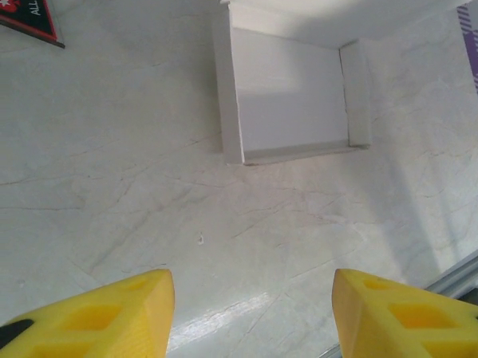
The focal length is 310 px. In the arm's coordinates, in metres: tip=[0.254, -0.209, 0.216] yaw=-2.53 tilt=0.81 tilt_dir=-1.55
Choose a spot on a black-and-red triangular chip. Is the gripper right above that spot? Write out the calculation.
Black-and-red triangular chip: at (24, 2)
Spot straight below the gripper: (131, 249)
Error right in the picture ≈ -0.092 m
Error up in the picture ≈ 0.187 m
Picture right, in the arm's axes = (cos(yaw), sin(yaw)) = (cos(-2.53), sin(-2.53)) = (-0.819, -0.574)
Picture up, in the arm's axes = (-sin(yaw), cos(yaw)) = (0.574, -0.819)
Move = error right · picture right + error up · picture up = -0.092 · (-0.819, -0.574) + 0.187 · (0.574, -0.819) = (0.183, -0.100) m
Target = tip + move = (0.254, -0.209) + (0.183, -0.100) = (0.437, -0.309) m
Distance to move = √(0.183² + (-0.100)²) = 0.209 m
Lined up (within 0.02 m)? 0.209 ≥ 0.02, so no
